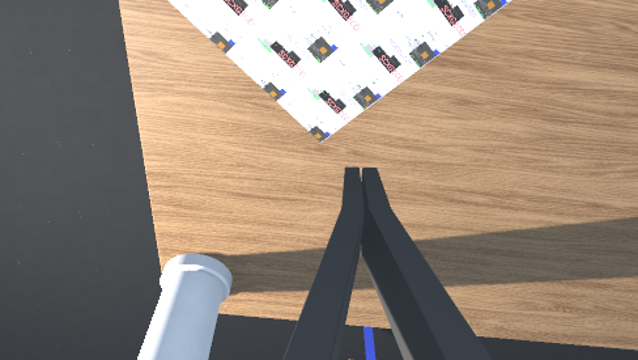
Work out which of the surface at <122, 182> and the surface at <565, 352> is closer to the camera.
The surface at <122, 182>
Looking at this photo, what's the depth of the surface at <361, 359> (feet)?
7.9ft
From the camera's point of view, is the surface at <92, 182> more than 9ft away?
No
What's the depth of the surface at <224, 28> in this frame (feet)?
1.1ft
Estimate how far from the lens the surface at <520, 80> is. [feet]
1.2ft
